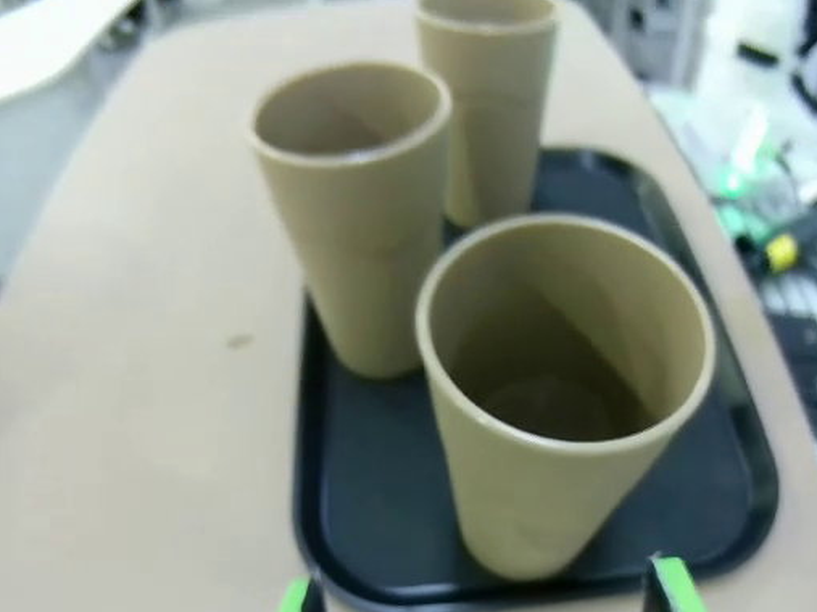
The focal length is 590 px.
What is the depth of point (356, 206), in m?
0.225
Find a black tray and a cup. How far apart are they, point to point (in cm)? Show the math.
Black tray: pixel (374, 512), depth ≈ 30.1 cm
Cup: pixel (348, 137), depth ≈ 27.8 cm
Difference in the image plane ≈ 19.1 cm
Depth difference = 30.1 - 27.8 = 2.3 cm
Straight-line distance = sqrt(difference in the image plane^2 + depth difference^2) = sqrt(19.1^2 + 2.3^2) = 19.2 cm
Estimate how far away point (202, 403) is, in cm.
34.2
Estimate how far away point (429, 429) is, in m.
0.327
